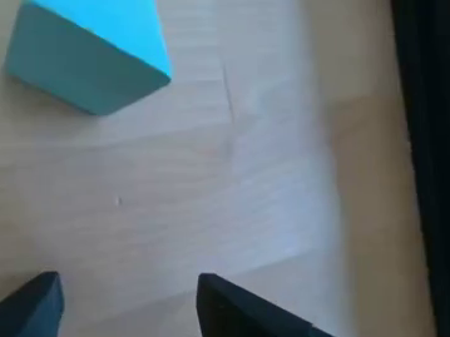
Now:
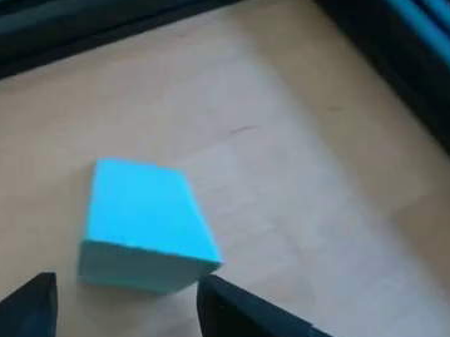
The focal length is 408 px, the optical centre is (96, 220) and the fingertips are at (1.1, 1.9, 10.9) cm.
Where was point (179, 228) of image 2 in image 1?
[135, 25]
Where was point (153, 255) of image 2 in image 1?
[104, 46]
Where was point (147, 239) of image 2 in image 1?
[98, 26]
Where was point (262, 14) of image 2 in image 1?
out of view
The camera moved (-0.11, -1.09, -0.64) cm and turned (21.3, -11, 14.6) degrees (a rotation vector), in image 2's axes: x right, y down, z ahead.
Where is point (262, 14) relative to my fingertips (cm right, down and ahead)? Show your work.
Match in image 1: out of view, so can't triangulate
Estimated depth ≈ 17.8 cm
Right of the camera ≈ 7.4 cm
Down from the camera ≈ -9.1 cm
Offset = (right, down, depth) - fingertips = (7.4, -9.1, 17.8) - (1.1, 1.9, 10.9) = (6.3, -11.0, 6.9) cm
Between the fingers? no
